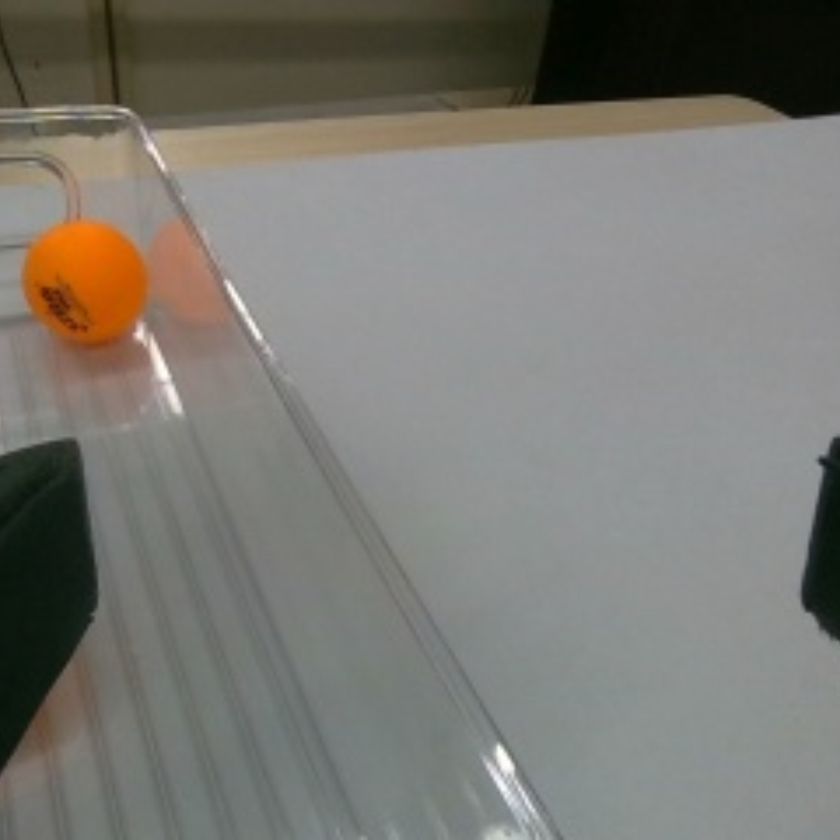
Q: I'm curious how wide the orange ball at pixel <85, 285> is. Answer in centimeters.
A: 3.8
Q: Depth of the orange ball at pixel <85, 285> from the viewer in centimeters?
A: 24.2
